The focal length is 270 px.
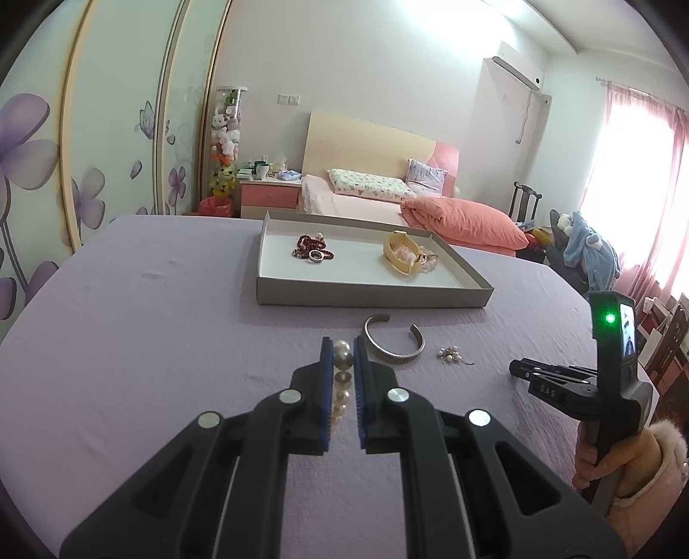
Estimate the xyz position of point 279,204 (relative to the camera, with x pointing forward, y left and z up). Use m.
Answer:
(1.916, 0.485, 0.584)

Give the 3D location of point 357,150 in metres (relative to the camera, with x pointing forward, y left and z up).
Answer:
(2.071, -0.116, 1.117)

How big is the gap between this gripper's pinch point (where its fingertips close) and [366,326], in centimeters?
14.6

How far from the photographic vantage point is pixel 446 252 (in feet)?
1.534

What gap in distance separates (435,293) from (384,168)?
2157 millimetres

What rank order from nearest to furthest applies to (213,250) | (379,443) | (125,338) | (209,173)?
(379,443) → (125,338) → (213,250) → (209,173)

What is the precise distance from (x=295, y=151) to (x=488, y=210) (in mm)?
1592

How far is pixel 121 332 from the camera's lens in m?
0.190

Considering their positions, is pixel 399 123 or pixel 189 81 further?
pixel 399 123

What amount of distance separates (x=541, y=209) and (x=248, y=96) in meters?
3.178

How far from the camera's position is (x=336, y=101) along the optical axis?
6.102 feet

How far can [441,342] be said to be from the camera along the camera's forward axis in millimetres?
284

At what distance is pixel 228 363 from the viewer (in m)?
0.205

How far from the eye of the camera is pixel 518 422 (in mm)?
195

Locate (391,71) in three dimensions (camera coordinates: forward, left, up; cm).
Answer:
(176.3, -41.9, 184.2)

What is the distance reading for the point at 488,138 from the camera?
7.428ft

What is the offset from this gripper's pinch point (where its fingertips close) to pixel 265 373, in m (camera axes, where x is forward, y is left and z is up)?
(0.076, 0.065, -0.043)

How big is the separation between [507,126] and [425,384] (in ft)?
10.640

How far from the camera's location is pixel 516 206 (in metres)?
2.355

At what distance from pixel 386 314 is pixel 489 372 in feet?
0.468

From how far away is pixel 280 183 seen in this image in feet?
5.990

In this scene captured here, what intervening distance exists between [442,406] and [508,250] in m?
1.540

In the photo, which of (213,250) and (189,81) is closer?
(213,250)

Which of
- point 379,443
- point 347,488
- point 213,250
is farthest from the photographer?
point 213,250

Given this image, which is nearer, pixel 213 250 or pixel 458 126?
pixel 213 250

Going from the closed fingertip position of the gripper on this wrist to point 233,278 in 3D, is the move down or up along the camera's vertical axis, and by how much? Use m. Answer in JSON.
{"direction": "up", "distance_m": 0.037}

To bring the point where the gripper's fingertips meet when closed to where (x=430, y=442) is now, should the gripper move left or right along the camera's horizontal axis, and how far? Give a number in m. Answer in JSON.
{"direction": "right", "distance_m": 0.021}
